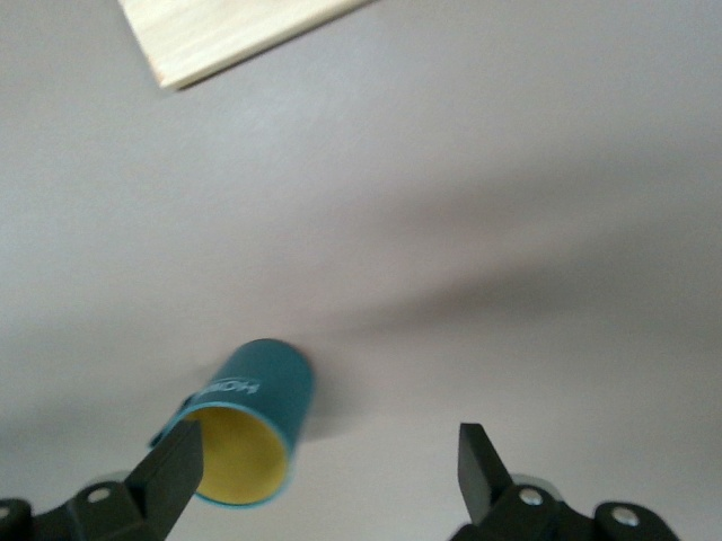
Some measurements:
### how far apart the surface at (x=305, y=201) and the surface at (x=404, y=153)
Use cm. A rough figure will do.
Straight line: 8 centimeters.

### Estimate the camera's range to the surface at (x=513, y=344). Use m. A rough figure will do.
Maybe 0.33 meters.

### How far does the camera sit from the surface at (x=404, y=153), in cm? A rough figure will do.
Roughly 29 centimeters from the viewpoint.

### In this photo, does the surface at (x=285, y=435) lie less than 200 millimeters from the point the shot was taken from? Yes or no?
No

